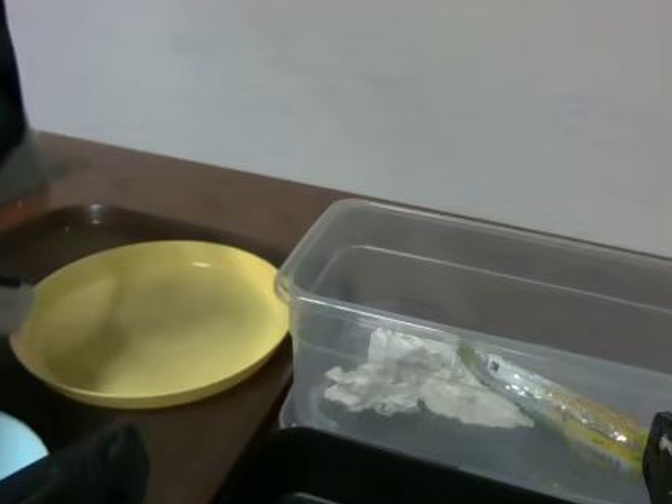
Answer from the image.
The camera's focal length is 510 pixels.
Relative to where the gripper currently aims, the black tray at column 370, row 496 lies 0.8 cm left and 13.9 cm down.
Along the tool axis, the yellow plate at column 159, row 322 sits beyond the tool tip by 24.7 cm.
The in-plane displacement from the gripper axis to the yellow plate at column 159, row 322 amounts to 16.6 cm left and 11.2 cm down.
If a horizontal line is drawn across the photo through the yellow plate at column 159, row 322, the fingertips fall below it.
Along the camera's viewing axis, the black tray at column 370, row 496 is 25.7 cm out.
